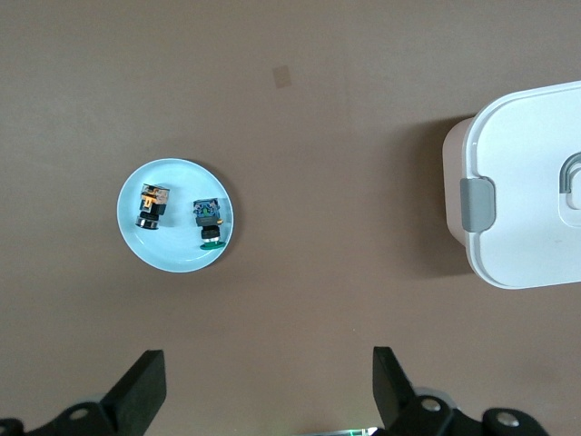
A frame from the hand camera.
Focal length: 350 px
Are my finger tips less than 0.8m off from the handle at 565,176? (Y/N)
Y
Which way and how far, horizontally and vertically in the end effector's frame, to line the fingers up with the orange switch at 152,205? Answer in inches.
Shift 8in left and 2in up.
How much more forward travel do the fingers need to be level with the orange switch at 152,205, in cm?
Around 38cm forward.
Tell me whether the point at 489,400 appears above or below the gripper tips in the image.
In the image, the point at 489,400 is below the gripper tips.
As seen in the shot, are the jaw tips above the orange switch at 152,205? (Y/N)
N.
